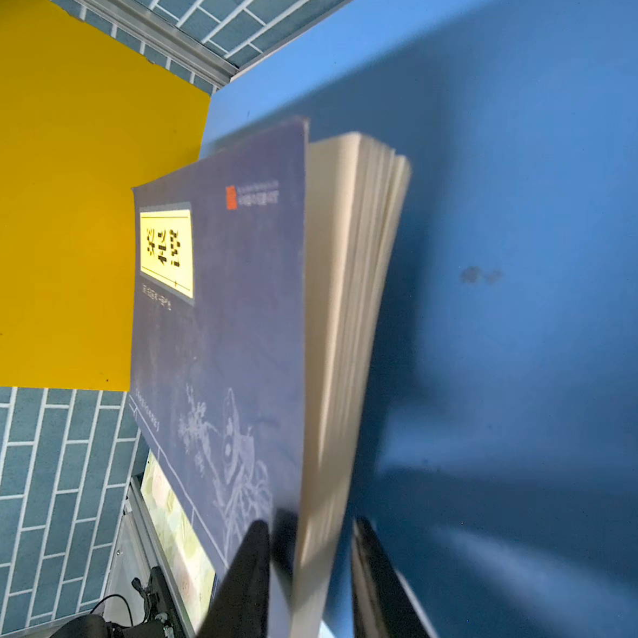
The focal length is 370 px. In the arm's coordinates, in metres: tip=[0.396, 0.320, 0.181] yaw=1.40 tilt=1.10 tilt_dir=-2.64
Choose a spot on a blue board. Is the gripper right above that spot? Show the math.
Blue board: pixel (562, 271)
Going straight down, the gripper lands at: (298, 537)
Error right in the image ~ 0.064 m
Error up in the image ~ 0.052 m
Image right, in the arm's axes = (cos(yaw), sin(yaw)) = (cos(1.40), sin(1.40)) = (0.170, 0.985)
Image up, in the arm's axes = (-sin(yaw), cos(yaw)) = (-0.985, 0.170)
Move = error right * image right + error up * image up = 0.064 * (0.170, 0.985) + 0.052 * (-0.985, 0.170) = (-0.040, 0.072) m
Goal = tip + move = (0.396, 0.320) + (-0.040, 0.072) = (0.356, 0.392) m
Length of the move = sqrt((-0.040)**2 + 0.072**2) = 0.082 m
Lined up (within 0.02 m)? 0.082 >= 0.02, so no
